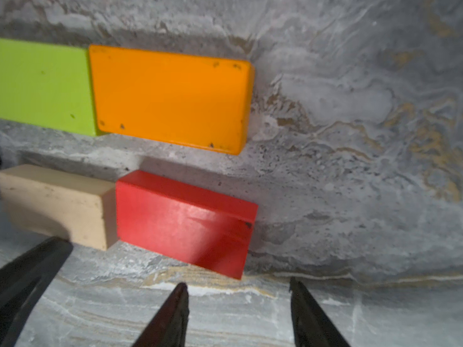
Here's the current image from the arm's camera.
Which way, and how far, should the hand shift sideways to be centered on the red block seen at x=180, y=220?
26 millimeters left
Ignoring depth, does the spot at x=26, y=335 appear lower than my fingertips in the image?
yes
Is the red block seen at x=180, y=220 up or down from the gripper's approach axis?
up
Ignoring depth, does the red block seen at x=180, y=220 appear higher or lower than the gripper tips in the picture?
higher
